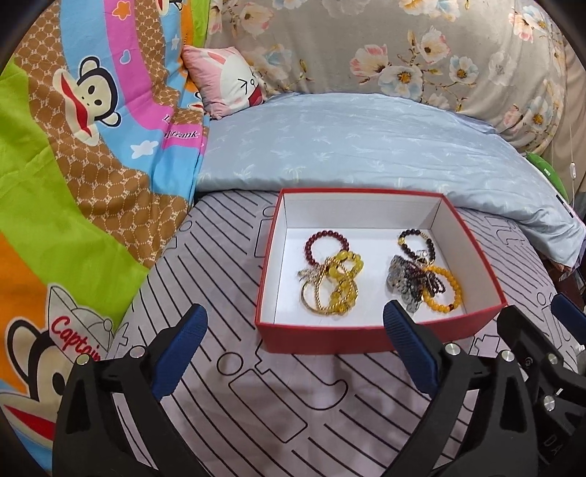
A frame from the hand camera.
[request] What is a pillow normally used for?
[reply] Resting the head on
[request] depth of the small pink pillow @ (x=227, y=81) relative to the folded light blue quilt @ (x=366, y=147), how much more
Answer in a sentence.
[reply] Compared with the folded light blue quilt @ (x=366, y=147), the small pink pillow @ (x=227, y=81) is farther from the lens by 228 millimeters.
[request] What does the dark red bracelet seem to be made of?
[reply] It seems to be made of round beads strung together.
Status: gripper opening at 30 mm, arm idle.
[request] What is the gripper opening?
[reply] 30 mm
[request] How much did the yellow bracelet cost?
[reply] Can't tell from the photo
